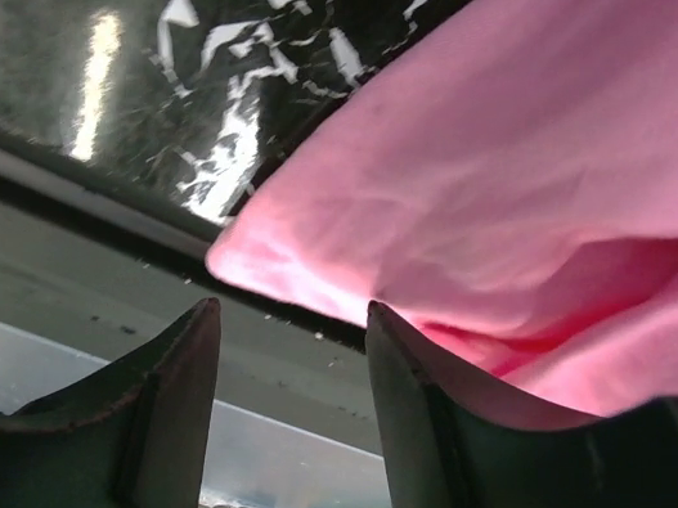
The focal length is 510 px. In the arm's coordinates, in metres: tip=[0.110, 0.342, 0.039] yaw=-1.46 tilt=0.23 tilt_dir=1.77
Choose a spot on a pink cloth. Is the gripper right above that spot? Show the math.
Pink cloth: pixel (503, 189)
Spot straight below the gripper: (299, 276)
Error right in the image ≈ 0.049 m
Error up in the image ≈ 0.045 m
Image right, in the arm's axes = (cos(yaw), sin(yaw)) = (cos(-1.46), sin(-1.46)) = (0.111, -0.994)
Image up, in the arm's axes = (-sin(yaw), cos(yaw)) = (0.994, 0.111)
Move = error right × image right + error up × image up = 0.049 × (0.111, -0.994) + 0.045 × (0.994, 0.111) = (0.050, -0.044) m
New position = tip + move = (0.110, 0.342) + (0.050, -0.044) = (0.160, 0.298) m
Length of the move = √(0.050² + (-0.044)²) = 0.067 m
Lined up (within 0.02 m)? 0.067 ≥ 0.02, so no
